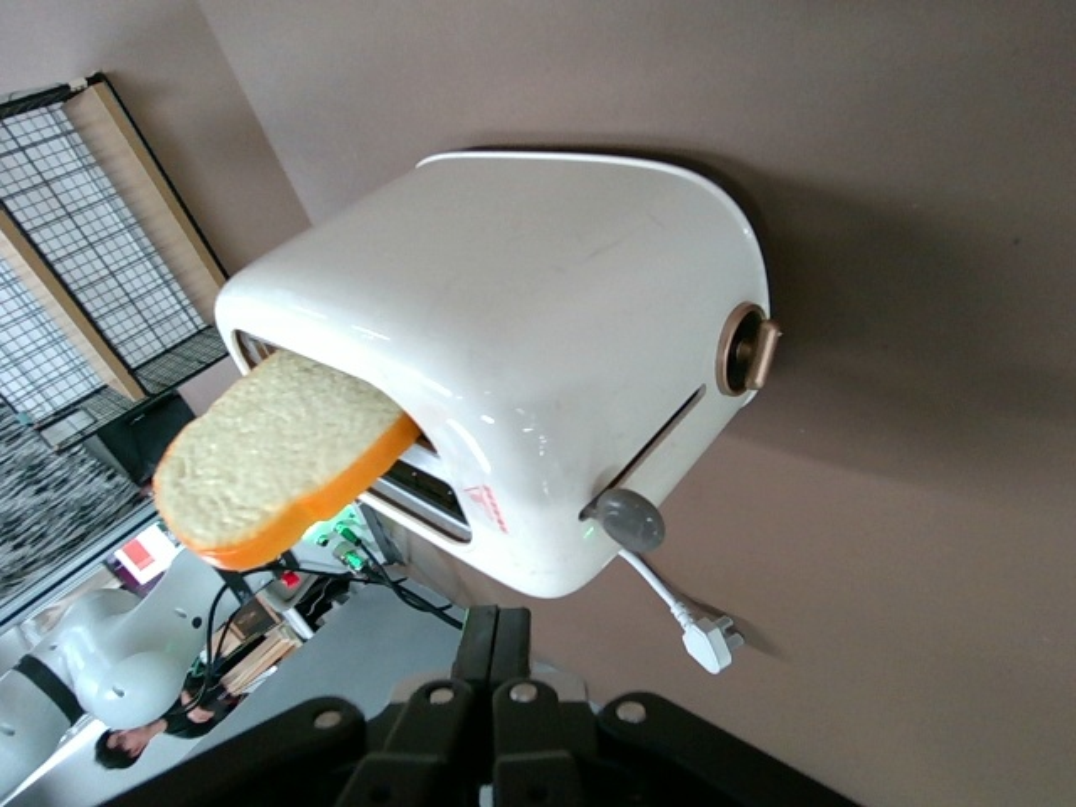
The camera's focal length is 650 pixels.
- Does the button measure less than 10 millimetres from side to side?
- no
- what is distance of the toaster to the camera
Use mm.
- approx. 207 millimetres
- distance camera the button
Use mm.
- approx. 203 millimetres
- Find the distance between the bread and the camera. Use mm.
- approx. 252 millimetres
